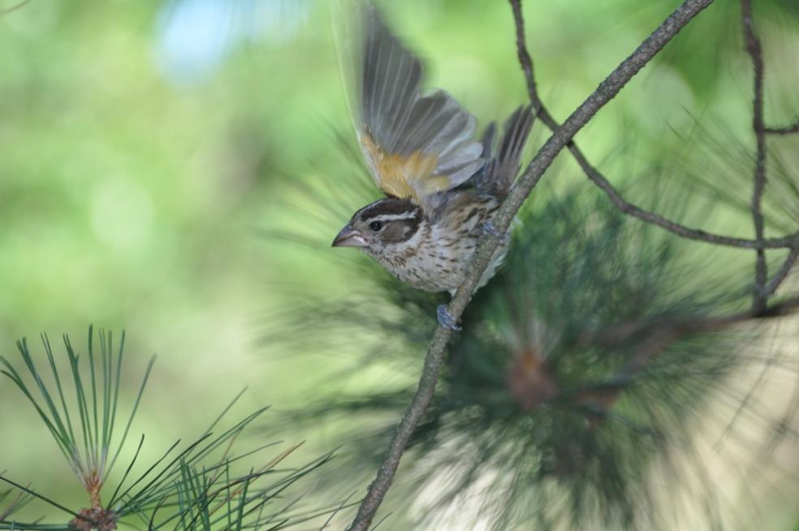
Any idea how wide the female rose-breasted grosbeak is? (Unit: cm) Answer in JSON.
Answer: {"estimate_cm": 10.1}
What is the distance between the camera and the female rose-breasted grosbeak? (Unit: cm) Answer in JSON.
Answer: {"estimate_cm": 73.8}
